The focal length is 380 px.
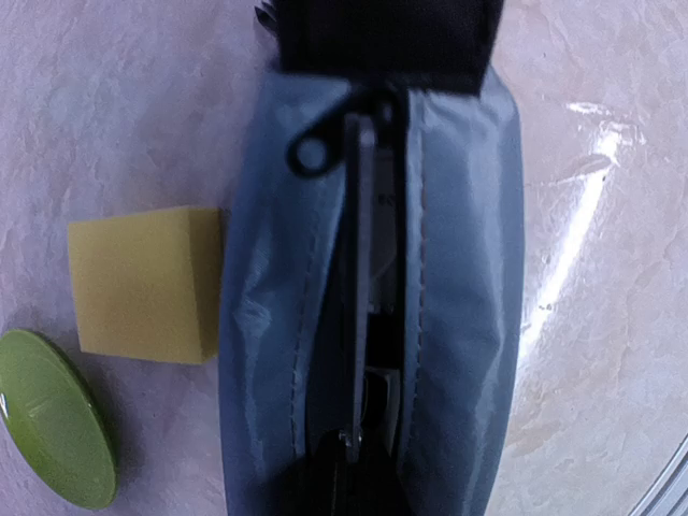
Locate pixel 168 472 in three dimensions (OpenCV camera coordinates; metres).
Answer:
(-0.116, 0.140, 0.204)

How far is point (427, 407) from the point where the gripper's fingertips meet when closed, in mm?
31

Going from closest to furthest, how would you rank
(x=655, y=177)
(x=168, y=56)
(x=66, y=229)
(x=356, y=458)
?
(x=356, y=458) < (x=655, y=177) < (x=168, y=56) < (x=66, y=229)

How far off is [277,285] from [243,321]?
11mm

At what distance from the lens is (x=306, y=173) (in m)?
0.070

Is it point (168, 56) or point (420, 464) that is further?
point (168, 56)

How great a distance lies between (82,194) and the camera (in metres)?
0.194

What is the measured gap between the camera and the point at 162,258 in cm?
15.3

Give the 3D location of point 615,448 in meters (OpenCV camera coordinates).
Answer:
(0.153, 0.107, 0.158)

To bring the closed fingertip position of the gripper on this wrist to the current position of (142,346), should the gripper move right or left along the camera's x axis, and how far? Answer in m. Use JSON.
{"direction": "left", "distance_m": 0.097}

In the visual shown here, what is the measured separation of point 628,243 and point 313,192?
16.4 cm

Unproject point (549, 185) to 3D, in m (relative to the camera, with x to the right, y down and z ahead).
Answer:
(0.093, -0.033, 0.154)

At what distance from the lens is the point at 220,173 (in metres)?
0.178

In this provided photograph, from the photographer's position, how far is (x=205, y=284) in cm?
16.0

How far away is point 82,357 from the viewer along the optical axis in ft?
0.677

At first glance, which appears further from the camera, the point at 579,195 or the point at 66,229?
the point at 66,229

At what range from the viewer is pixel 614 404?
15.6 cm

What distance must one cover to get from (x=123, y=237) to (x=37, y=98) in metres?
0.169

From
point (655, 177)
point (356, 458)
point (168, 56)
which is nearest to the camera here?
point (356, 458)

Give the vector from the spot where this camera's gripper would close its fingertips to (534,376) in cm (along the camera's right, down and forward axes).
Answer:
(9.1, 0.6, 6.8)

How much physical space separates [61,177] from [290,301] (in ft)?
0.724

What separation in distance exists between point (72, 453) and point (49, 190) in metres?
0.198

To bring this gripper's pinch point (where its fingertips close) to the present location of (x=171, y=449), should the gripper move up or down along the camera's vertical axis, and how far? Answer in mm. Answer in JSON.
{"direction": "down", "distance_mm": 69}

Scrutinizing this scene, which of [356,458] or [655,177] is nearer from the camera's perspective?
[356,458]

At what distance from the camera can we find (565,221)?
6.07 inches

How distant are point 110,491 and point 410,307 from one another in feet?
0.874

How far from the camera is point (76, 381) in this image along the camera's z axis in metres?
0.189
